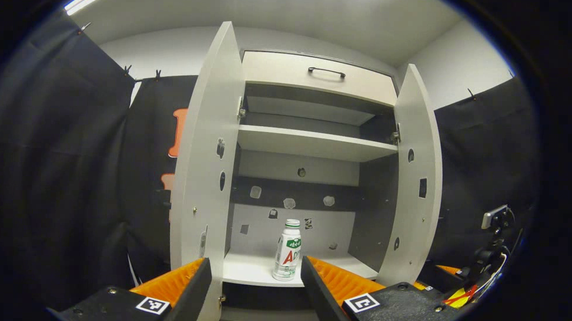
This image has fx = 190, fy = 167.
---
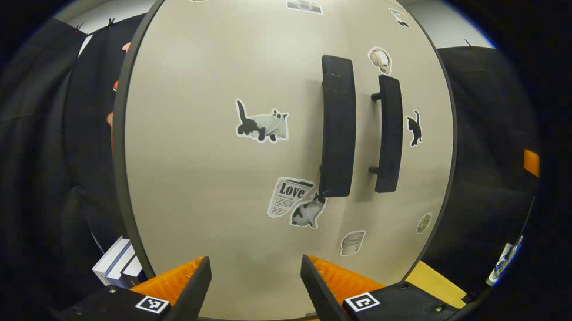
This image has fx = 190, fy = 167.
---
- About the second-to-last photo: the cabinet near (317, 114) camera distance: 0.705 m
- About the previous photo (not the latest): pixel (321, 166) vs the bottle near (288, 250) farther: Pixel (321, 166)
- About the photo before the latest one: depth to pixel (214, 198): 0.292 m
